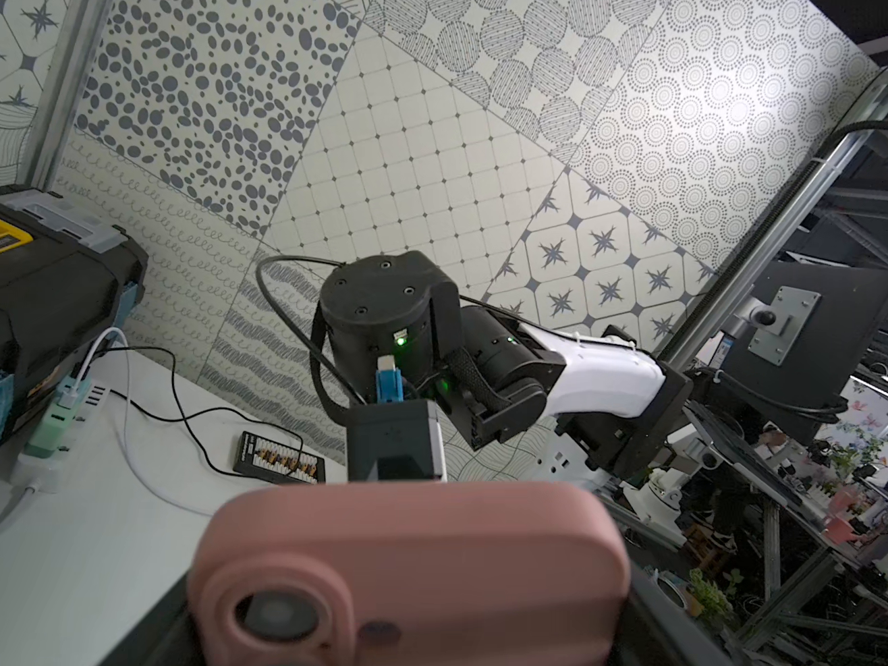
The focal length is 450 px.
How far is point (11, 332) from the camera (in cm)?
42.1
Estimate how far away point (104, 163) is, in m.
0.726
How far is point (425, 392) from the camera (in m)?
0.277
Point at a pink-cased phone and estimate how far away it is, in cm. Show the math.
Pixel: (389, 604)
Endpoints: (190, 605), (621, 605)
Size in pixels = 621 - 190 = 431 px
Physical size ~ 6.9 cm
Depth = focal length * physical size / size in pixels = 450 * 6.9 / 431 = 7.2 cm
